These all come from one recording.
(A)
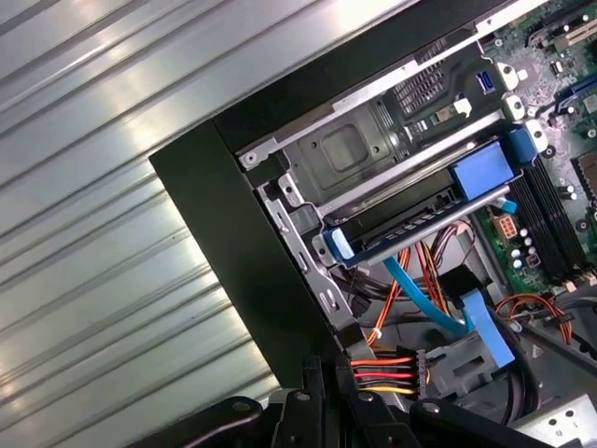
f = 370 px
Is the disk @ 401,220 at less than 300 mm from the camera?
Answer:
yes
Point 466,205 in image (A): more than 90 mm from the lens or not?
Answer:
yes
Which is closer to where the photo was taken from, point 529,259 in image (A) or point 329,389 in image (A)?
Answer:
point 329,389 in image (A)
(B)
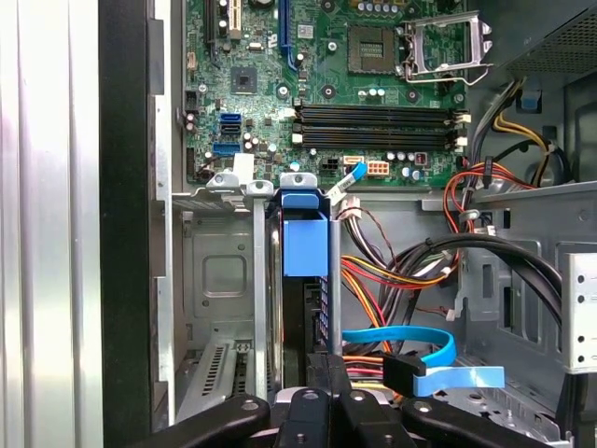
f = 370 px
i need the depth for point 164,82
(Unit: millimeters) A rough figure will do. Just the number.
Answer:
154
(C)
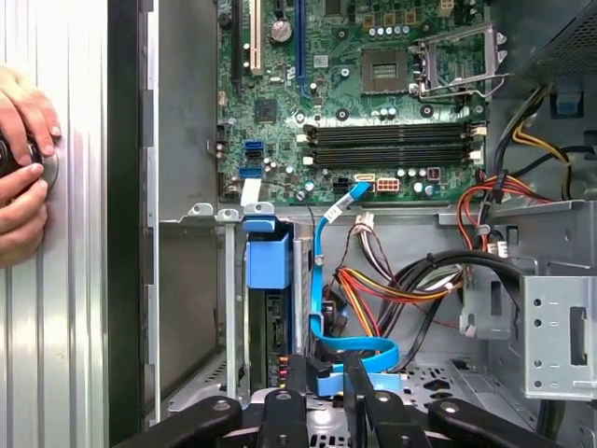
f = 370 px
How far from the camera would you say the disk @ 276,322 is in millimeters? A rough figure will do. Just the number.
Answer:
207
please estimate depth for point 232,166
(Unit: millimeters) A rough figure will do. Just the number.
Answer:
350
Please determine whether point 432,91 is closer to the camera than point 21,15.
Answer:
yes
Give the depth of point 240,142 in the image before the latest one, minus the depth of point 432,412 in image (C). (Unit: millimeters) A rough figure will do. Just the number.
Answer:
200
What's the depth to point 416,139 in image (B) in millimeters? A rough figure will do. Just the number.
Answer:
317
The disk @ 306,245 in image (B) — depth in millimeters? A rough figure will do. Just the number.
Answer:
171
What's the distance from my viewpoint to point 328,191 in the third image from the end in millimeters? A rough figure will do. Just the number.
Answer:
339
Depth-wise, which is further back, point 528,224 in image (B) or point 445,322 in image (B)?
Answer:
point 445,322 in image (B)
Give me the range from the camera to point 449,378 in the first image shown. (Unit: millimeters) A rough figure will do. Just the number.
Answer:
300
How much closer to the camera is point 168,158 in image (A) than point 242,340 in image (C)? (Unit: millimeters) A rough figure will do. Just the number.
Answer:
44
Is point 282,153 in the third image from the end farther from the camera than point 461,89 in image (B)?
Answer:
no
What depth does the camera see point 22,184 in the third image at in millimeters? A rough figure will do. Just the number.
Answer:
358
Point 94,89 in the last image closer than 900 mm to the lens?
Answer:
yes
